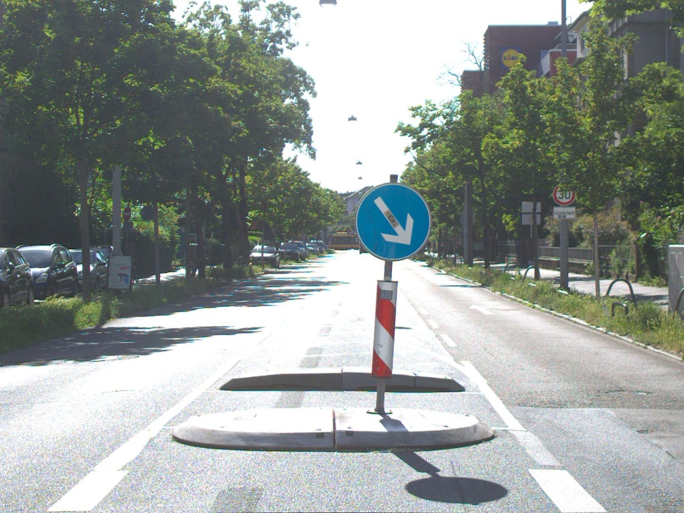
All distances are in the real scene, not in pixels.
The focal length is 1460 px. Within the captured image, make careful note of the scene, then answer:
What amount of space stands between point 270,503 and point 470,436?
2.67 m

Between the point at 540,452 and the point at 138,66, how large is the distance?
2259cm

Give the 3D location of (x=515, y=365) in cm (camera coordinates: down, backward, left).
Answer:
(140, -1900, -225)

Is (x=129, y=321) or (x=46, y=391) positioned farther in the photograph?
(x=129, y=321)

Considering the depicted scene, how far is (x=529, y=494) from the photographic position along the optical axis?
8.77 meters

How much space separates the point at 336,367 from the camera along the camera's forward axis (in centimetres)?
1814

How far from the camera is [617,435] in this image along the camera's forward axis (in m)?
12.0

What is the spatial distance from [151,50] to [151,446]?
21612mm

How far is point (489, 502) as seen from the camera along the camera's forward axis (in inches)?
339

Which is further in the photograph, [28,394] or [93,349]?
[93,349]

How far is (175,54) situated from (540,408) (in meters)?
22.2

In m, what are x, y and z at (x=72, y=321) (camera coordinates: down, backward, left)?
(1.21, -27.63, 5.09)

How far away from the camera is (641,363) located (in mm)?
19731

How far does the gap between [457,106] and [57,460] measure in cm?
5554

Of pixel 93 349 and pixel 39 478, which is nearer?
pixel 39 478

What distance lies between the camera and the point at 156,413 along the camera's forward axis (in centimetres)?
1316

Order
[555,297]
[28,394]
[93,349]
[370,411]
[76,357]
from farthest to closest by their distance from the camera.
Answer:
[555,297], [93,349], [76,357], [28,394], [370,411]

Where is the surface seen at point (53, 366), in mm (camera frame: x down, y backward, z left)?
(1483, -19848, 3914)

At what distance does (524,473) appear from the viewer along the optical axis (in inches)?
380

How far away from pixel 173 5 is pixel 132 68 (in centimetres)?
290

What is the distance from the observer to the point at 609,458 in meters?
10.6

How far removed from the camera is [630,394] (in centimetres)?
1527

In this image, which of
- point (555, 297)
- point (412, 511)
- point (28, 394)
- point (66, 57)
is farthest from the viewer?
point (555, 297)
